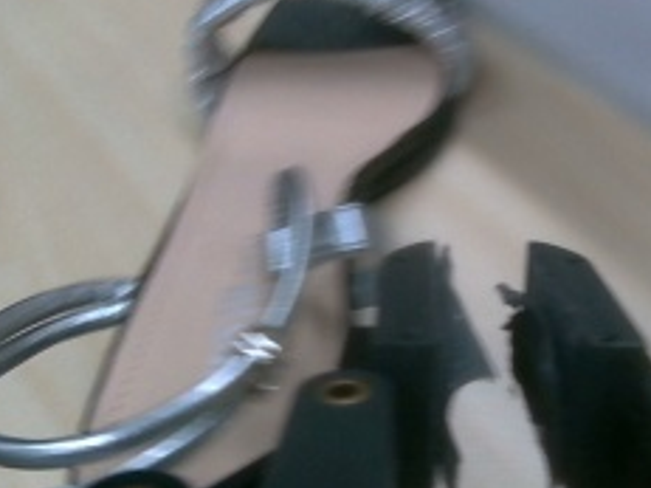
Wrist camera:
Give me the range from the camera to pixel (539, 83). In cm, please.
23.3 cm.
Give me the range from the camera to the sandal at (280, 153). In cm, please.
20.3 cm.
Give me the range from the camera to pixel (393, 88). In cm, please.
21.5 cm.
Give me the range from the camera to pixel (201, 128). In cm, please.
24.2 cm.
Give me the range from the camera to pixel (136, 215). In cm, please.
22.2 cm.
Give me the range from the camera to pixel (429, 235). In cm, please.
19.9 cm.
